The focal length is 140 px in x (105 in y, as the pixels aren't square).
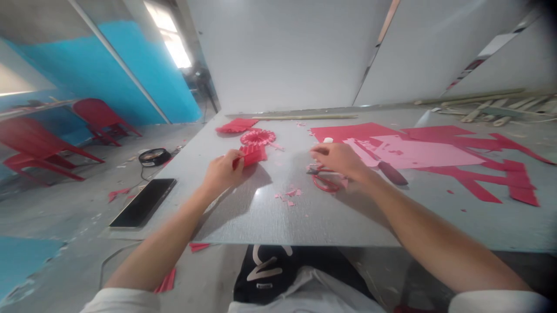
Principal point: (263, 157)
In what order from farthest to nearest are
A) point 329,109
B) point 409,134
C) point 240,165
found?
1. point 329,109
2. point 409,134
3. point 240,165

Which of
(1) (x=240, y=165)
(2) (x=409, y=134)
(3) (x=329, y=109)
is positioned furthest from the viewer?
(3) (x=329, y=109)

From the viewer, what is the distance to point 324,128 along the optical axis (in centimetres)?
64.3

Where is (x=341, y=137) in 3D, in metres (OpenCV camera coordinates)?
(0.320, -0.106, 0.567)

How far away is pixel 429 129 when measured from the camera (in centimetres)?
57.7

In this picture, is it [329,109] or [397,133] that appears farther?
[329,109]

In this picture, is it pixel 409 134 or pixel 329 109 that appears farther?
pixel 329 109

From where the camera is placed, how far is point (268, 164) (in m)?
0.452

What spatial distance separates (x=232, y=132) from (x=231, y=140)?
3.12 inches

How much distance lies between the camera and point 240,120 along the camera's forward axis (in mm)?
798

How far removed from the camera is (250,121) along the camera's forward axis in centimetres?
77.2

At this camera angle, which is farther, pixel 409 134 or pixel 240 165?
pixel 409 134

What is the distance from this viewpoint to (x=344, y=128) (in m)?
0.631

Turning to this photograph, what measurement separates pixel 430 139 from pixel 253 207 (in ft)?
2.321

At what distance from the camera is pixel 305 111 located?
0.855 m

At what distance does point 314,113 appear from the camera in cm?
80.0

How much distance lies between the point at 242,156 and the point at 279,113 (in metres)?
0.664

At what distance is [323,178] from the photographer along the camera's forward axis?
0.378 metres

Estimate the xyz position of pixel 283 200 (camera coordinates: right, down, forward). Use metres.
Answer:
(0.050, 0.141, 0.333)

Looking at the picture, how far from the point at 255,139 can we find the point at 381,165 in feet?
1.431

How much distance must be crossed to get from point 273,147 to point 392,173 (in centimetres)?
35.8

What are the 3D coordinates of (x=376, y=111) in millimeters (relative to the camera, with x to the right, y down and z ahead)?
(617, -326, 755)

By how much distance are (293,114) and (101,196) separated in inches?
88.86
